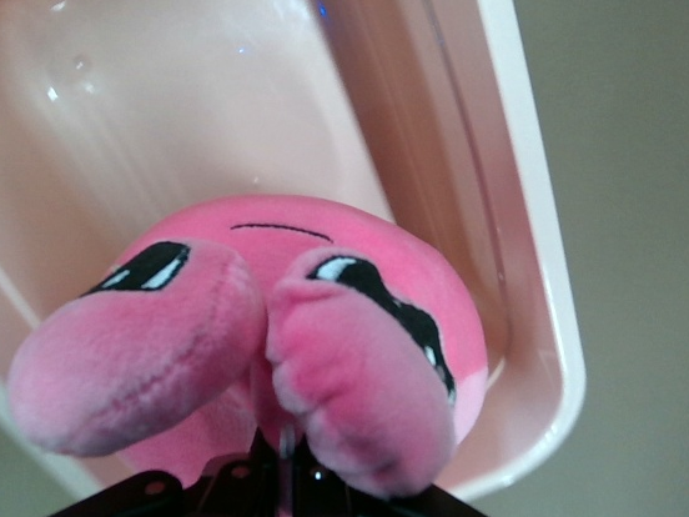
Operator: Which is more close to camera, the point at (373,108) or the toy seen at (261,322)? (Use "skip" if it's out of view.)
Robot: The toy seen at (261,322)
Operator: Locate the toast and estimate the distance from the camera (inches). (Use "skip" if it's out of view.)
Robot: skip
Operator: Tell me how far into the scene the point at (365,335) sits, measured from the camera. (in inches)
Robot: 4.4 inches
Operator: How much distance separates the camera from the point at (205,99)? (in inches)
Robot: 10.7 inches
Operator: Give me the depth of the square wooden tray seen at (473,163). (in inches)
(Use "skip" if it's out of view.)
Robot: skip
